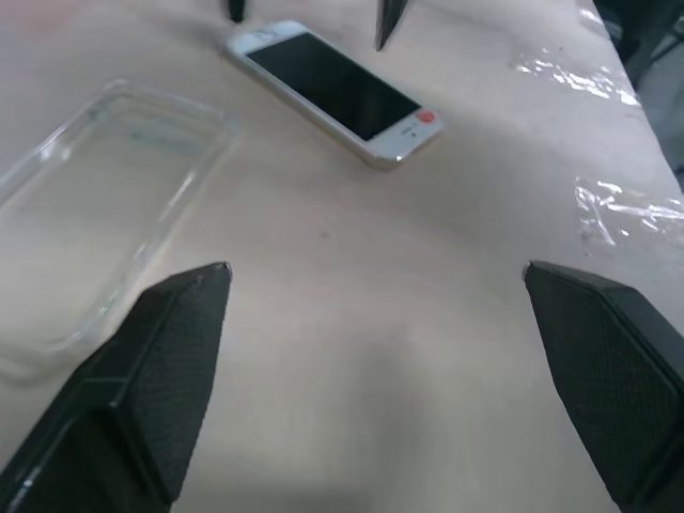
Question: Is the spot at 235,28 out past 51 centimetres from the camera? Answer yes or no.
Answer: No.

Question: Is the spot at 399,401 out past 19 centimetres from the camera? Answer yes or no.
Answer: No.

Question: Is the spot at 74,341 out past 7 centimetres from the camera? Answer yes or no.
Answer: Yes.

Question: Is the spot at 170,33 out past 9 centimetres from the camera? Answer yes or no.
Answer: Yes.

Question: Is the spot at 585,262 out past 12 centimetres from the camera? Answer yes or no.
Answer: Yes.

Question: Is the spot at 366,131 out past 49 centimetres from the camera? Answer yes or no.
Answer: No.

Question: How far is the spot at 401,425 from where the picture was taken, in centimeters? Round it. Number only.
Answer: 12

